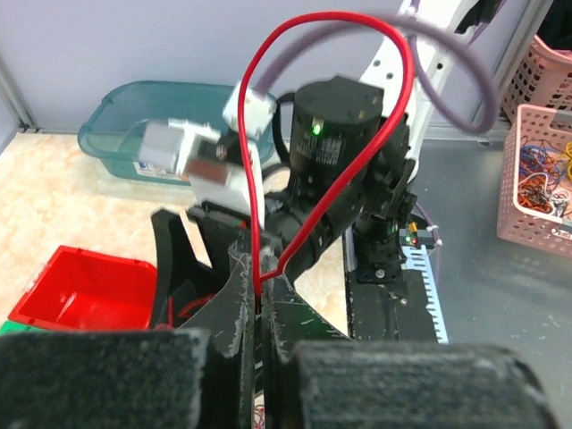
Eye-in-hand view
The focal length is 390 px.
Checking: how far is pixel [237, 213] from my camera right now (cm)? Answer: About 23.2 cm
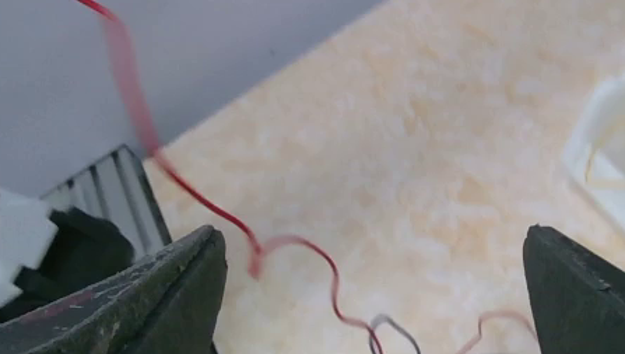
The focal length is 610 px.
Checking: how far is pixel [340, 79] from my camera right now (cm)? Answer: About 67.2 cm
